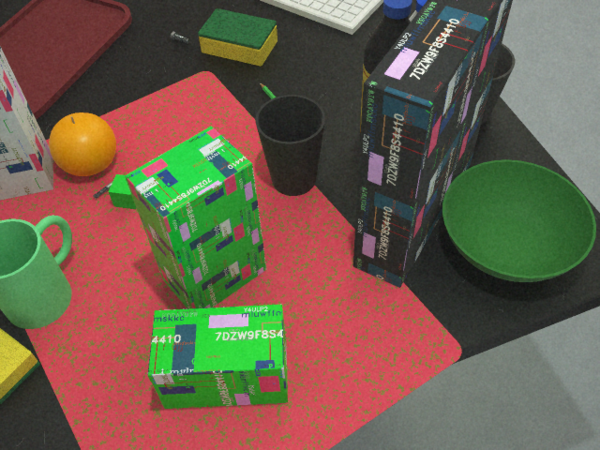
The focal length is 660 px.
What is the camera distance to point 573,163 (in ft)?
5.95

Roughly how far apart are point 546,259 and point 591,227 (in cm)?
5.9

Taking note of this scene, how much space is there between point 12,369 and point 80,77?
0.47 meters

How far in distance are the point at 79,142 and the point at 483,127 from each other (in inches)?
20.31

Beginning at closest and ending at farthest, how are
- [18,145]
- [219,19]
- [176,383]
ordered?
[176,383], [18,145], [219,19]

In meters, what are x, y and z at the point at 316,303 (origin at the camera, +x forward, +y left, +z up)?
(0.721, -0.018, -0.086)

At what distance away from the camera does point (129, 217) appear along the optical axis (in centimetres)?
80.2

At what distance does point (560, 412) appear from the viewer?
1395 millimetres

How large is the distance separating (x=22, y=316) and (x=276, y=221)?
0.978 ft

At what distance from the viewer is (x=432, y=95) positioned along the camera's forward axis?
521 millimetres

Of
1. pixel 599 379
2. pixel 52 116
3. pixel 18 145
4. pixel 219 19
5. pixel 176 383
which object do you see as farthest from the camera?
pixel 599 379

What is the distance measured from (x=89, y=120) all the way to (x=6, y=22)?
35.8 centimetres

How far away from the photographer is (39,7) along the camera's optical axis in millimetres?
1065

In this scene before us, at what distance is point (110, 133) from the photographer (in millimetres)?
817

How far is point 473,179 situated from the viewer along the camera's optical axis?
2.525 feet

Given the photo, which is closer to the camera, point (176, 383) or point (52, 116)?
point (176, 383)

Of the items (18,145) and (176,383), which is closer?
(176,383)

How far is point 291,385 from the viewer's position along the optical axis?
665mm

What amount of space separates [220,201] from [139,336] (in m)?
0.20

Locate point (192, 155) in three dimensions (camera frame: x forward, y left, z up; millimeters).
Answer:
(615, 100, 65)

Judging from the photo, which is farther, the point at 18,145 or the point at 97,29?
the point at 97,29

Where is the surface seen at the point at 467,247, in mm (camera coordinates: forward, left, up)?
(745, -189, -26)

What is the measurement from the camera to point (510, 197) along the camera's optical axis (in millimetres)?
782
